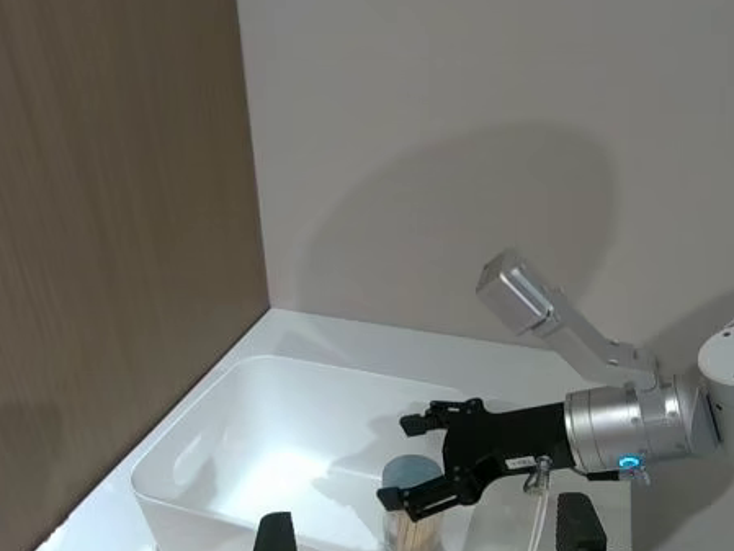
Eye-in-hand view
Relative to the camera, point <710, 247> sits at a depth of 0.701 m.
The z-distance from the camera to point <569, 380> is 0.772 m.
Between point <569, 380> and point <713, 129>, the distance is 0.322 m.
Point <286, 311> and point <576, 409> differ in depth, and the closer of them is point <576, 409>.
